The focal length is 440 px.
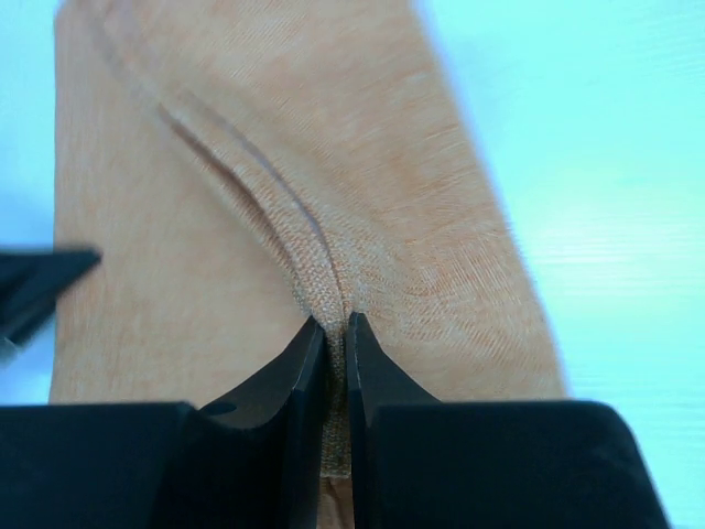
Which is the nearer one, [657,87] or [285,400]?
[285,400]

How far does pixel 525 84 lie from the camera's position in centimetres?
23.7

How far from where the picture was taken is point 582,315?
0.21 metres

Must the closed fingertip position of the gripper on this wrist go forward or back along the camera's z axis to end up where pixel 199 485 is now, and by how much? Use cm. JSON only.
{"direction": "back", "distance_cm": 11.2}

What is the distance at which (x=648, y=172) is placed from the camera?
212mm

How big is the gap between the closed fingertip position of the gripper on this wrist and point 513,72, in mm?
183

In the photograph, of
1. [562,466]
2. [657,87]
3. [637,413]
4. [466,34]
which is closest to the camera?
[562,466]

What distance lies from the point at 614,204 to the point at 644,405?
0.314ft

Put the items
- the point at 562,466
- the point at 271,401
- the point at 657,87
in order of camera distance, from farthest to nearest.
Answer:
the point at 657,87, the point at 271,401, the point at 562,466

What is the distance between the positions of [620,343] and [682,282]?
4.0 cm

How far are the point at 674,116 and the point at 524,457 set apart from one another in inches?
9.85

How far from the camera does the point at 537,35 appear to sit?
0.24m

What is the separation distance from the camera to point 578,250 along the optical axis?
0.707ft

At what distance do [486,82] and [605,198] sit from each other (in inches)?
3.59

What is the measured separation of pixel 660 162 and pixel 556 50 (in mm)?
81

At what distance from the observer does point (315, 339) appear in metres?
0.12

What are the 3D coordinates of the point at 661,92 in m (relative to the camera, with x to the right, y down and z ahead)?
(0.154, -0.088, 0.217)

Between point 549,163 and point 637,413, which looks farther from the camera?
point 549,163

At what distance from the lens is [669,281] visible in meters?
0.20

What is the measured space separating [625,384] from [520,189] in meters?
0.11

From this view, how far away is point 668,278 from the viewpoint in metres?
0.20

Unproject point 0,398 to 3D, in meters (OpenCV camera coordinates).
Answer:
(-0.251, 0.093, 0.305)

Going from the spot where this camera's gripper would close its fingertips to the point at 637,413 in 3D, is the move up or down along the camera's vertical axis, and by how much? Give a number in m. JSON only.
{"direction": "down", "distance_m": 0.048}

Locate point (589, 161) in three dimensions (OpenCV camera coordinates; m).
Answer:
(0.120, -0.054, 0.221)

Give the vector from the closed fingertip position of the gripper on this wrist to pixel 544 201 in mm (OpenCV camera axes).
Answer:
(104, -54, 75)

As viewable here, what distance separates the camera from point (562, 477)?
3.0 cm

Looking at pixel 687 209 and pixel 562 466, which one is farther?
pixel 687 209
